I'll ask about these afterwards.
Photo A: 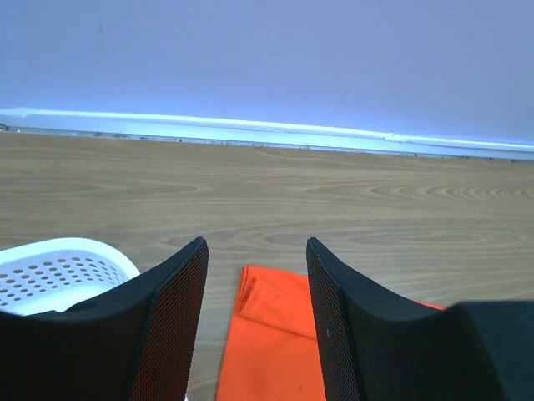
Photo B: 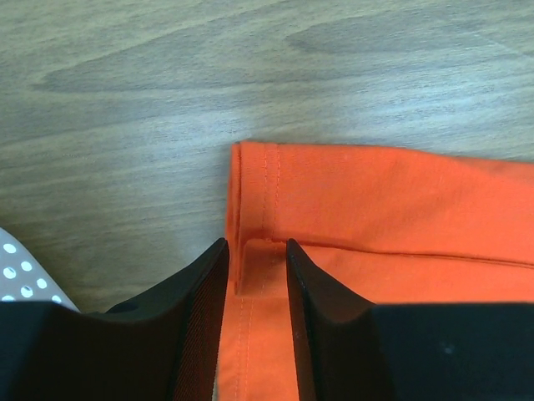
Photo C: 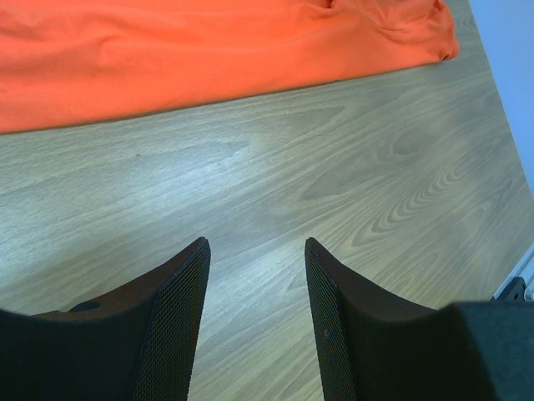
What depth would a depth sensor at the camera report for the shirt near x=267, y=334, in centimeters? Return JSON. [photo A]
{"value_cm": 36.2}
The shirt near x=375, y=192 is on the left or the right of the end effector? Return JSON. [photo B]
{"value": "right"}
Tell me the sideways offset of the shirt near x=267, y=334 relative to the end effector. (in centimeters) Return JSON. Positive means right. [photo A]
{"right_cm": 0.4}
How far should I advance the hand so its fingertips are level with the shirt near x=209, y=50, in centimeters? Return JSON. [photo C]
{"value_cm": 18.4}
